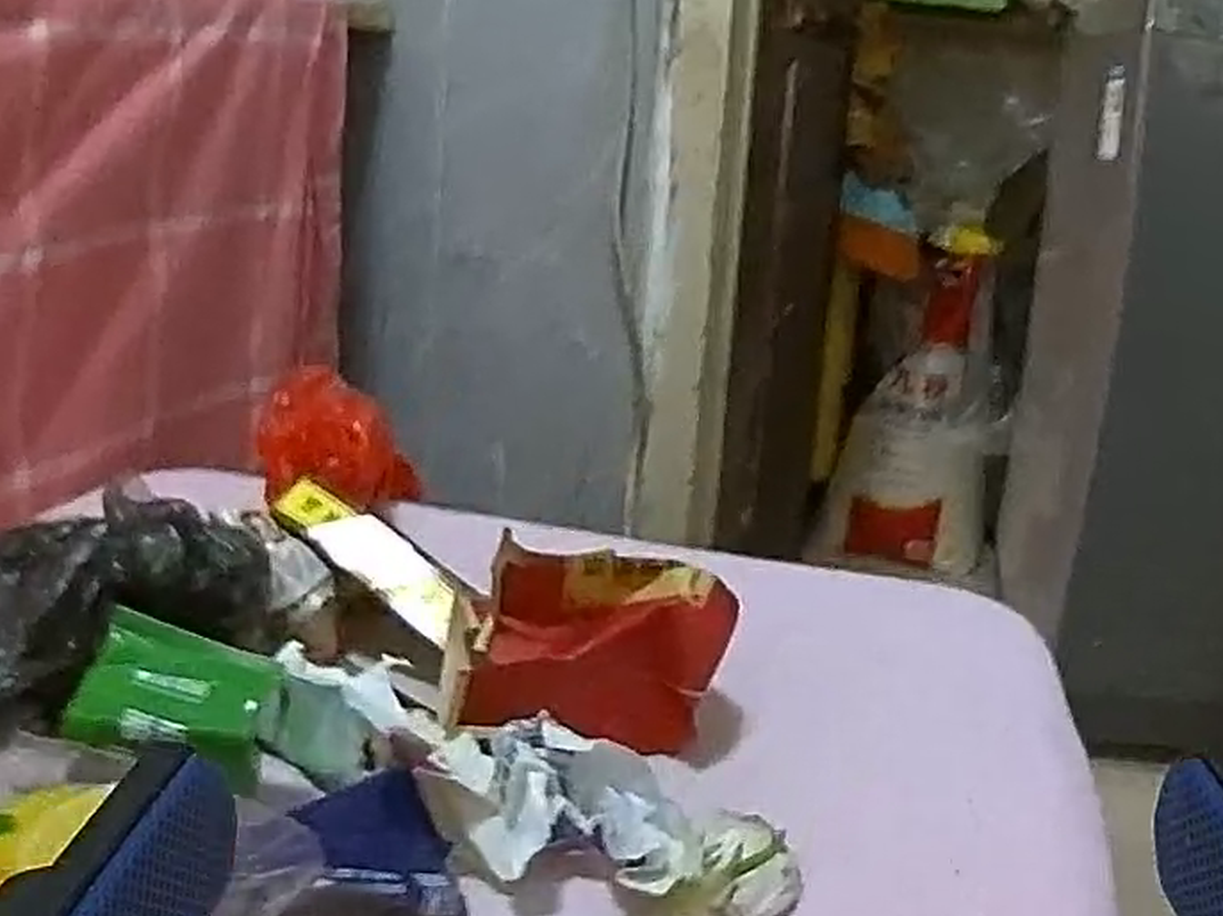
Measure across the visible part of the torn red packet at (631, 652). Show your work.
Real size: about 7.0 cm
Edges: (488, 628), (718, 667)
Size in pixels = sqrt((718 - 488)^2 + (667 - 628)^2) = 233 px
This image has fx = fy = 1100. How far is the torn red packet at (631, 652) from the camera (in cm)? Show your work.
Depth = focal length * real size / size in pixels = 1100 * 7.0 / 233 = 33.0 cm
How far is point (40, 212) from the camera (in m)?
0.436
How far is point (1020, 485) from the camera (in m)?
1.428
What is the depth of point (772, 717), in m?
0.356
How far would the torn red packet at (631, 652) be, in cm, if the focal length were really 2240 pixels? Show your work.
Depth = focal length * real size / size in pixels = 2240 * 7.0 / 233 = 67.3 cm
